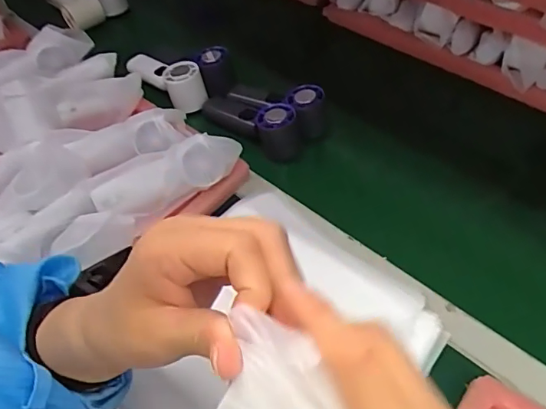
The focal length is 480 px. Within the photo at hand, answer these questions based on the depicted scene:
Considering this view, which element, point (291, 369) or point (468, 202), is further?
point (468, 202)

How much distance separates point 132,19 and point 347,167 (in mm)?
458

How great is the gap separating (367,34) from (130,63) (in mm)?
380

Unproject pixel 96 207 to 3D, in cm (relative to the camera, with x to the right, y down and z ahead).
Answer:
(-19.4, 0.3, 52.1)

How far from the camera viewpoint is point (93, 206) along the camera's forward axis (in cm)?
51.8

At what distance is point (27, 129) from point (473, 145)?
25.30 inches

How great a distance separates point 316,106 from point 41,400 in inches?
18.20

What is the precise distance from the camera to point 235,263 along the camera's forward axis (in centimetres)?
19.7

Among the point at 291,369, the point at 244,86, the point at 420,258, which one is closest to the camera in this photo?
the point at 291,369

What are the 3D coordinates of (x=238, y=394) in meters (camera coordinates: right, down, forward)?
(-0.014, 0.075, 0.187)

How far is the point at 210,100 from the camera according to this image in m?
0.684

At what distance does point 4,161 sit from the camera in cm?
55.8

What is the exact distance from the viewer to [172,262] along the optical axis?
20.4cm

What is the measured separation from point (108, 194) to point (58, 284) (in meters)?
0.190

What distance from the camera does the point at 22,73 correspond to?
0.641 metres

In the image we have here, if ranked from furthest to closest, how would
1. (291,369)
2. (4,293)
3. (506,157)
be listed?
(506,157), (4,293), (291,369)

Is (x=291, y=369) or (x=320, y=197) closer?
(x=291, y=369)

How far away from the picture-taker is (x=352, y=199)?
798 millimetres

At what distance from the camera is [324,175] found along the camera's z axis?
2.476 ft

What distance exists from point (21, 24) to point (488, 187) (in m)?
0.836

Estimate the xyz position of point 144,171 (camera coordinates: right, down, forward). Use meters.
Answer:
(-0.147, -0.037, 0.545)

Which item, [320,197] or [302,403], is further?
[320,197]

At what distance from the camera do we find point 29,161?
0.550m
